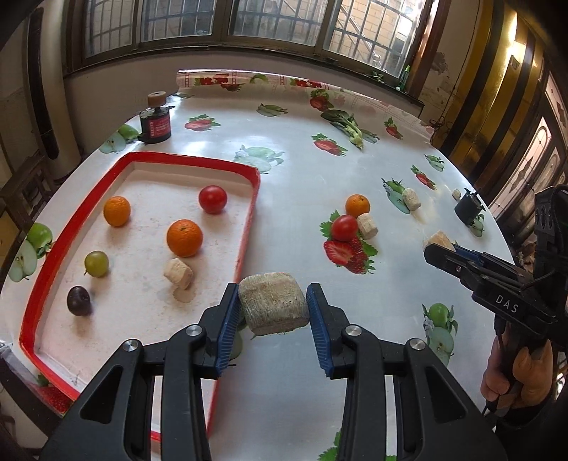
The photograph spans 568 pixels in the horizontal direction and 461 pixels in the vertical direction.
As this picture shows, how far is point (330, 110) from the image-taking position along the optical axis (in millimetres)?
533

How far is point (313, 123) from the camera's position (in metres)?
0.491

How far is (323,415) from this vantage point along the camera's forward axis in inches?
5.26

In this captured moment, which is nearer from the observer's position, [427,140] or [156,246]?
[156,246]

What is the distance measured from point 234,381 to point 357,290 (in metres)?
0.155

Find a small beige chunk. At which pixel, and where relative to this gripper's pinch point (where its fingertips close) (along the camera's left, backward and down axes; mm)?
(178, 272), offset (80, -42, -1)

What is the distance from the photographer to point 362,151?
0.443 m

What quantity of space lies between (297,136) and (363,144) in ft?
0.587

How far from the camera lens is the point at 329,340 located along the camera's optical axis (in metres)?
0.074

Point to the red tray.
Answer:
(246, 221)

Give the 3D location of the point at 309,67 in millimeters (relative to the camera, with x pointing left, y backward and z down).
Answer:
(-221, -1022, -986)

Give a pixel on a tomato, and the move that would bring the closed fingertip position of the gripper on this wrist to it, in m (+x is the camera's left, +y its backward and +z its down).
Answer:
(212, 199), offset (0.066, -0.102, -0.072)

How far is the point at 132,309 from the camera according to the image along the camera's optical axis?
161 mm

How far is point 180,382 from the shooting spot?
50 mm

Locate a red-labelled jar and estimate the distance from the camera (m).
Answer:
[155, 122], 0.306 m

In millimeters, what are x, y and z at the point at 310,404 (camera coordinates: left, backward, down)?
(-32, -140, 145)

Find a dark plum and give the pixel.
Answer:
[79, 300]

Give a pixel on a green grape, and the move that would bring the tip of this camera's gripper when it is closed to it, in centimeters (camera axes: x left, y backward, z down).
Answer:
(96, 262), offset (17.0, -2.9, -0.6)

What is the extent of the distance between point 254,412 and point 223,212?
8.33 inches

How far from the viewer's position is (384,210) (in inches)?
12.49

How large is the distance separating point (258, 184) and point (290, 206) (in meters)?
0.054

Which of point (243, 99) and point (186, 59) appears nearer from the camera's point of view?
point (243, 99)
